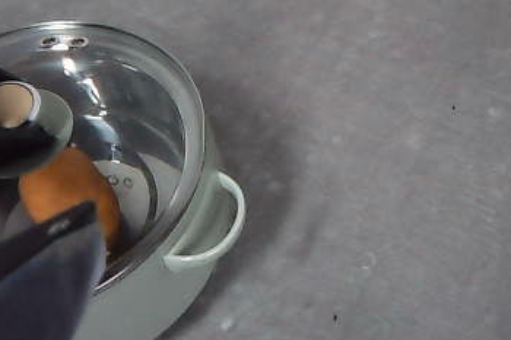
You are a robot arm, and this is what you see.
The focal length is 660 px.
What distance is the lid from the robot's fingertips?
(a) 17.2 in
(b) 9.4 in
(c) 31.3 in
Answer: (a)
